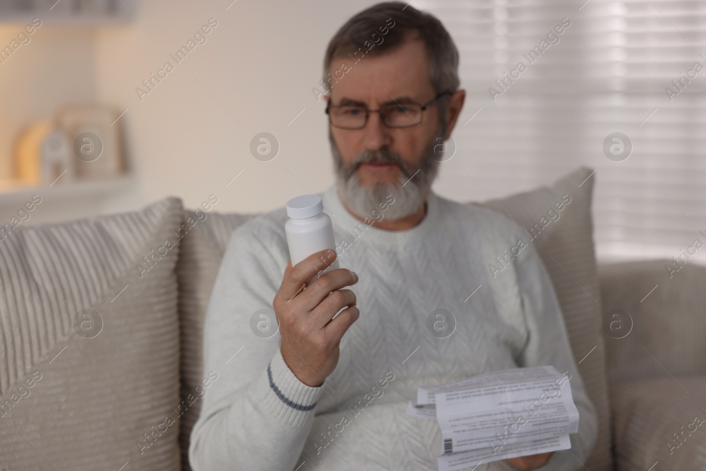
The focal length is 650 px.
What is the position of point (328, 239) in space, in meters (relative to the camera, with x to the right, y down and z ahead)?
(-0.03, 0.00, 0.82)

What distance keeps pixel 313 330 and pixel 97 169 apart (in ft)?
7.08

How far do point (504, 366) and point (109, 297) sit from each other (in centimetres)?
72

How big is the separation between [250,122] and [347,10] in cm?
56

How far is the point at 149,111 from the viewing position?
2746 mm

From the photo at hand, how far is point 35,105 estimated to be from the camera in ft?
8.30

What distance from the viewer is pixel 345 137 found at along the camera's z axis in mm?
1236

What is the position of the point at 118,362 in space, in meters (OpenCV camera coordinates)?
(-0.39, 0.21, 1.10)

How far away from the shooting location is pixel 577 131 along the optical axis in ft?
7.69

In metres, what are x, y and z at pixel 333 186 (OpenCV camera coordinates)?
(-0.04, -0.10, 1.28)

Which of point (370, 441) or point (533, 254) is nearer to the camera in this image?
point (370, 441)

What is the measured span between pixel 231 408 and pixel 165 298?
293mm

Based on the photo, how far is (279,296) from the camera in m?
0.87

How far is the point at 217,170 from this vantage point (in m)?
2.62

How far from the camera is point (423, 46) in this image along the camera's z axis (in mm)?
1245

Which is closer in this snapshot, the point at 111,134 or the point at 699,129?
the point at 699,129

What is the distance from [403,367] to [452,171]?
156 centimetres

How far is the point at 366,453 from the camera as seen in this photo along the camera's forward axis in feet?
3.46

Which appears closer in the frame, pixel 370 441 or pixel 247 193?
pixel 370 441

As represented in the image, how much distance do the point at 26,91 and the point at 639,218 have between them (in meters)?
2.31

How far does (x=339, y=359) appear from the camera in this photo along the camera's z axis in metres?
1.11

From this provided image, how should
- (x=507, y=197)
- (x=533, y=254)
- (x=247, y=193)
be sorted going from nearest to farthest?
(x=533, y=254), (x=507, y=197), (x=247, y=193)

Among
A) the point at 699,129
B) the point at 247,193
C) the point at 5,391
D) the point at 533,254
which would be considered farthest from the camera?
the point at 247,193
